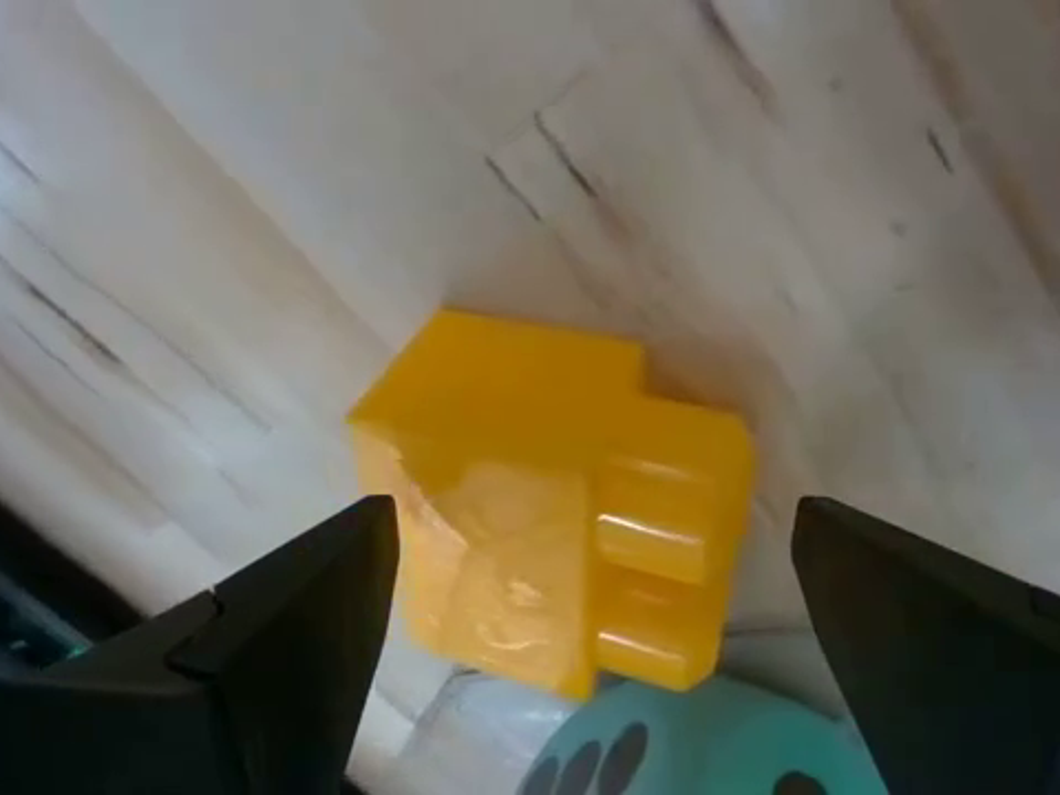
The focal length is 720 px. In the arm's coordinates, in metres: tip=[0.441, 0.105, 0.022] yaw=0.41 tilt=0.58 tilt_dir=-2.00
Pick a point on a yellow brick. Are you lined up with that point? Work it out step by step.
Yellow brick: at (555, 526)
Where the gripper would land: (605, 529)
Gap right in the picture ≈ -0.006 m
Gap up in the picture ≈ 0.004 m
Picture right, in the arm's axes = (cos(yaw), sin(yaw)) = (cos(0.41), sin(0.41)) = (0.917, 0.399)
Picture up, in the arm's axes = (-sin(yaw), cos(yaw)) = (-0.399, 0.917)
Move = gap right · picture right + gap up · picture up = -0.006 · (0.917, 0.399) + 0.004 · (-0.399, 0.917) = (-0.007, 0.001) m
Target = tip + move = (0.441, 0.105) + (-0.007, 0.001) = (0.434, 0.106) m
Distance to move = √((-0.007)² + 0.001²) = 0.007 m
Lined up (within 0.02 m)? 0.007 < 0.02, so yes
